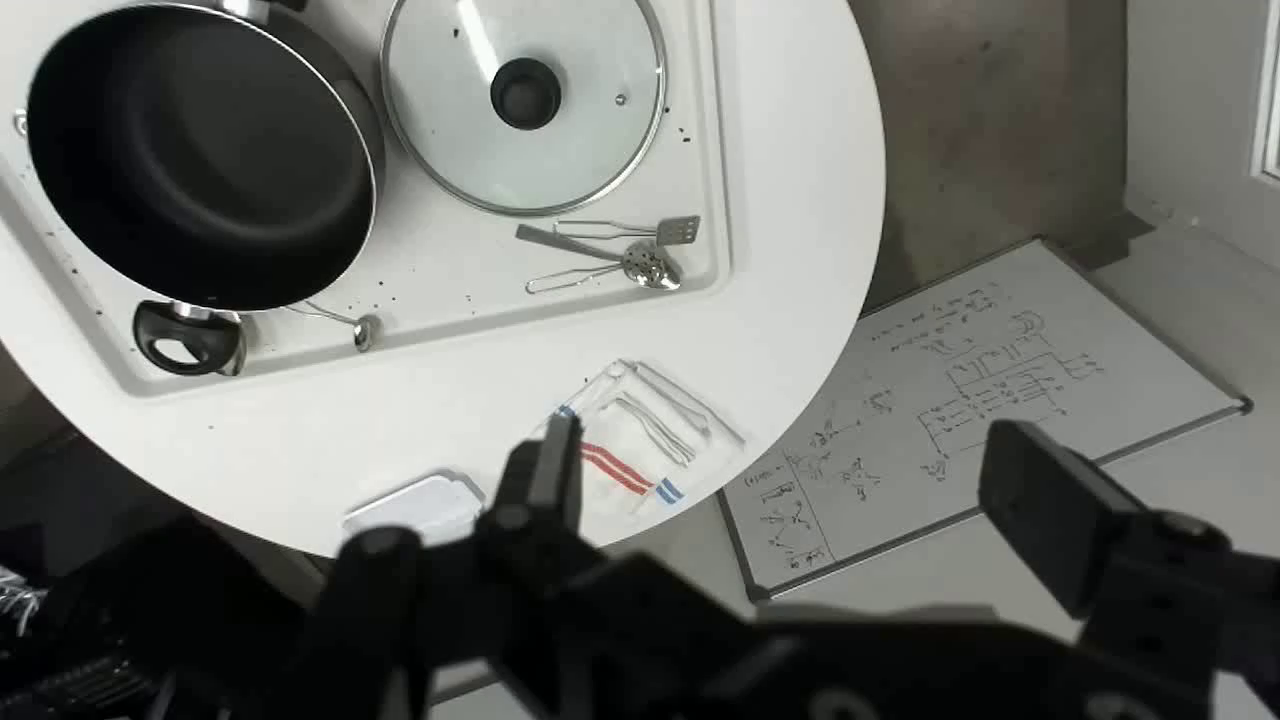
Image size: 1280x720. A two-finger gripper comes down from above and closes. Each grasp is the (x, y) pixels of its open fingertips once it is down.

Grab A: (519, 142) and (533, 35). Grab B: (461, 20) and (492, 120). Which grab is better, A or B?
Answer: A

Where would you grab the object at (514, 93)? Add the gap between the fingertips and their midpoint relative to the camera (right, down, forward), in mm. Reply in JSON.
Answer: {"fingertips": [[479, 81], [571, 99]], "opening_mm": 78, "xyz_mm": [-98, -231, 622]}

